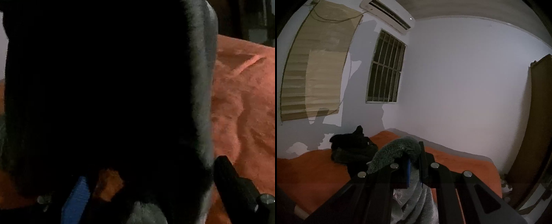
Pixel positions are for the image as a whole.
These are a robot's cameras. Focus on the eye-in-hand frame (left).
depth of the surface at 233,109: 0.365 m
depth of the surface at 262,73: 0.436 m
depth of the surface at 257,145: 0.280 m
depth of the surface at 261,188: 0.221 m
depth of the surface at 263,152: 0.265 m
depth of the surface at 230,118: 0.349 m
